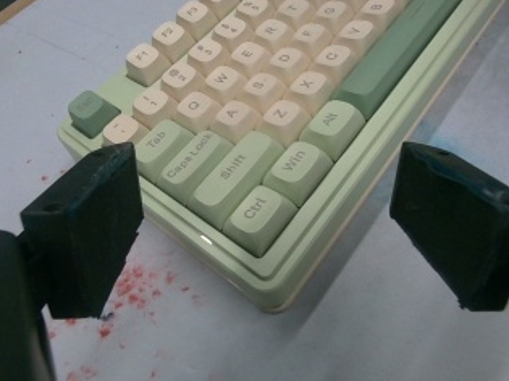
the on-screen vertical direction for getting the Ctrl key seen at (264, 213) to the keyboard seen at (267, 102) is up
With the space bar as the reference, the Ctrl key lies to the left in the picture.
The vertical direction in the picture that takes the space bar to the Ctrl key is down.
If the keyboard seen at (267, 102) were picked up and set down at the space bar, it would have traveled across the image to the right.
